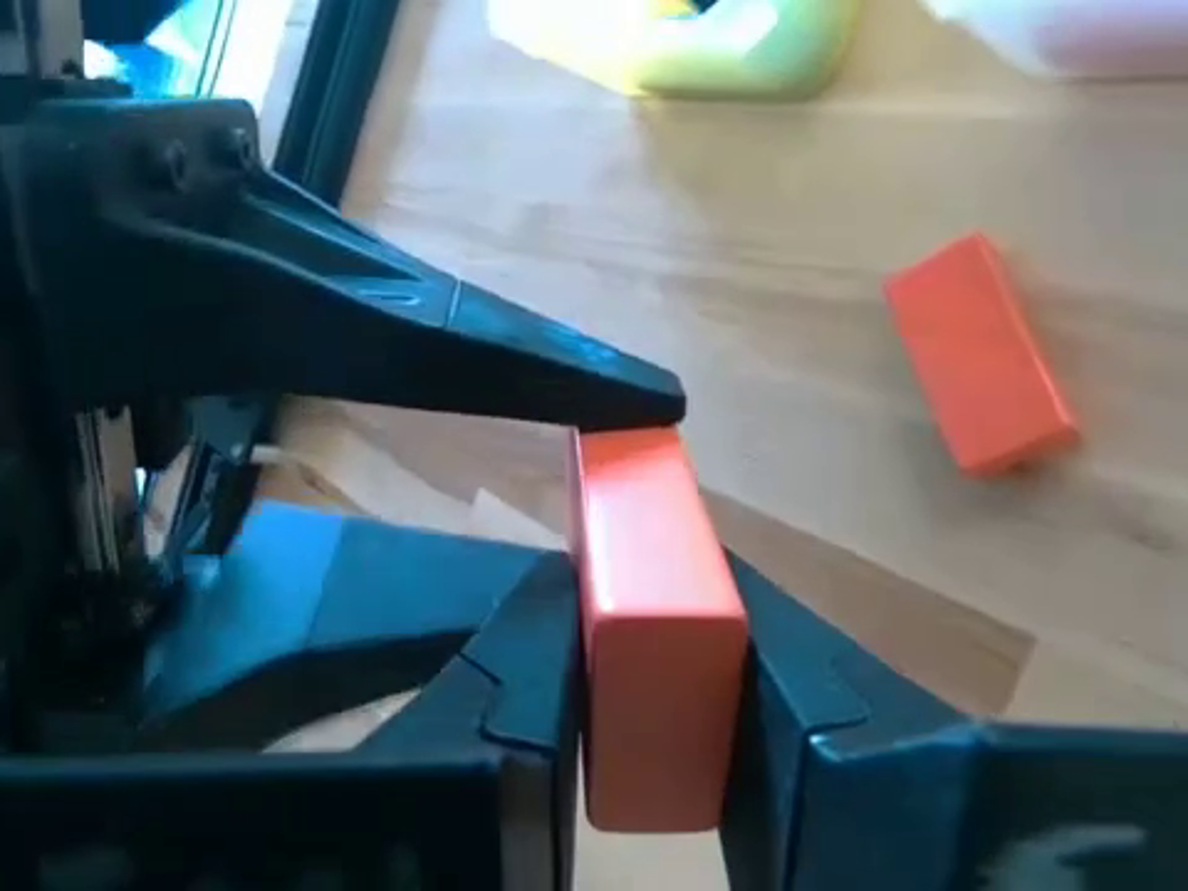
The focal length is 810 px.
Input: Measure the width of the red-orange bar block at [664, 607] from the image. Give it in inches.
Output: 0.6 in
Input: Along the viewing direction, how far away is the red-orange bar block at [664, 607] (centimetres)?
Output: 7.7 cm
